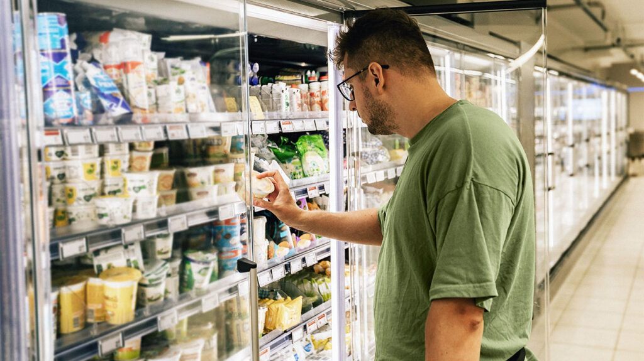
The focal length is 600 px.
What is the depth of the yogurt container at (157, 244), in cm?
166.1
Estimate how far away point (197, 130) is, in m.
1.628
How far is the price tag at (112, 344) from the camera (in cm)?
141.8
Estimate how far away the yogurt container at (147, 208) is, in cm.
155.5
